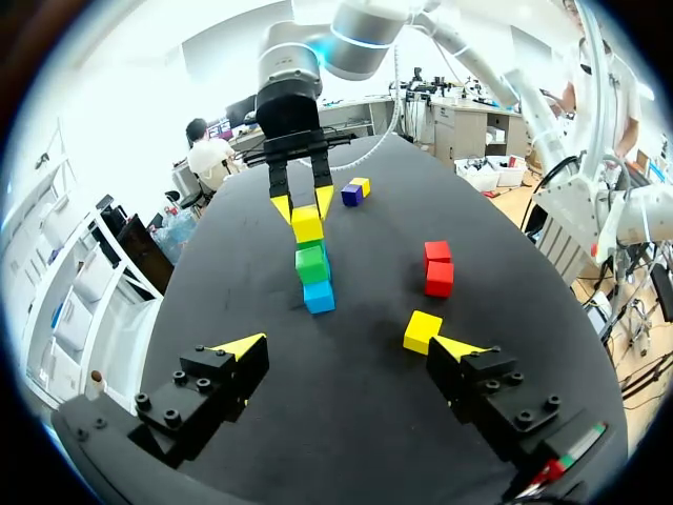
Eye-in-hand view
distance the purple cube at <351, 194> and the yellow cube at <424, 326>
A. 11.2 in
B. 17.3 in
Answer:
A.
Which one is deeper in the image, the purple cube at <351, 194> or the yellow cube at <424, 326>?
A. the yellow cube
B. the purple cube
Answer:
B.
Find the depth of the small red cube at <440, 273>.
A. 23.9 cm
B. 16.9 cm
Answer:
A.
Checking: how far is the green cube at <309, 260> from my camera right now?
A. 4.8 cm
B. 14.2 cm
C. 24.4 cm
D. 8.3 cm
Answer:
C.
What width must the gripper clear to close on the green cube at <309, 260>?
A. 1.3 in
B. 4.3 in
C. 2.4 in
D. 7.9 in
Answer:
A.
